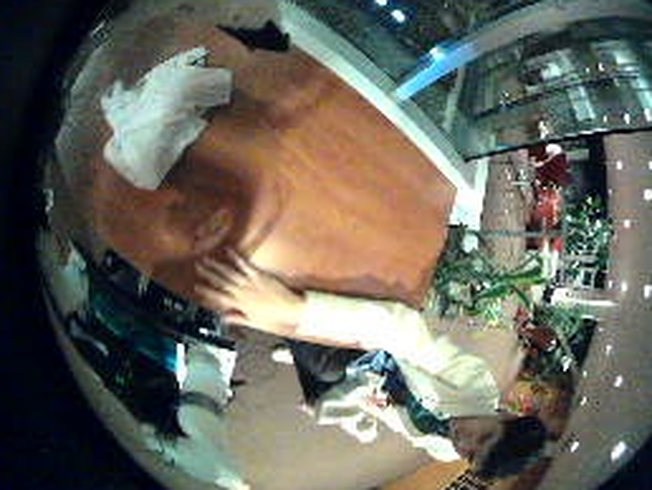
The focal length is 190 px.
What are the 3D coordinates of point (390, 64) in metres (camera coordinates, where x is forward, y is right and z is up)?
(0.642, 0.267, 0.897)

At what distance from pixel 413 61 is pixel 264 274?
1.046m

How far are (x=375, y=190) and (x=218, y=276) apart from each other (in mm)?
400

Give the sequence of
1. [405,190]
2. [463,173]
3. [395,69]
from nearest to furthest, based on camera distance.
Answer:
[405,190], [395,69], [463,173]

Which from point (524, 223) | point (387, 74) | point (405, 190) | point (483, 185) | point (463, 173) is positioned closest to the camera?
point (405, 190)

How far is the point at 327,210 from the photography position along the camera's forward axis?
41.9 cm

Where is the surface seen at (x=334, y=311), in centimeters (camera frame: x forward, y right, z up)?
(38.6, 1.4, -13.6)

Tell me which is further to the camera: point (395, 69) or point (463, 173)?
point (463, 173)

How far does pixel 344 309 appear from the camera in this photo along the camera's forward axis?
0.395 m

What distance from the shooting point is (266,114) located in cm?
34.7

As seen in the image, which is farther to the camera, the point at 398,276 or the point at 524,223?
the point at 524,223

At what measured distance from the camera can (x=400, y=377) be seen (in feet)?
2.250

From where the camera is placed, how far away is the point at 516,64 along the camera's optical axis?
0.258m

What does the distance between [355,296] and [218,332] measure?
2.032ft

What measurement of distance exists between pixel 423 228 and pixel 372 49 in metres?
0.917

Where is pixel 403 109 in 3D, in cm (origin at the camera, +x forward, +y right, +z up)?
(75.5, 36.3, 68.8)

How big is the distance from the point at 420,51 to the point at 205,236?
41.04 inches

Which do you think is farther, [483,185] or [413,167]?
[483,185]

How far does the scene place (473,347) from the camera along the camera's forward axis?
78.22 inches

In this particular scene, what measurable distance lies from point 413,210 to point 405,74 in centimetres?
78.2

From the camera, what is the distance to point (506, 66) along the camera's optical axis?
0.297 meters

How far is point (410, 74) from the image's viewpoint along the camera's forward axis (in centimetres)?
58.5

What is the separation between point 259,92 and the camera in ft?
1.087
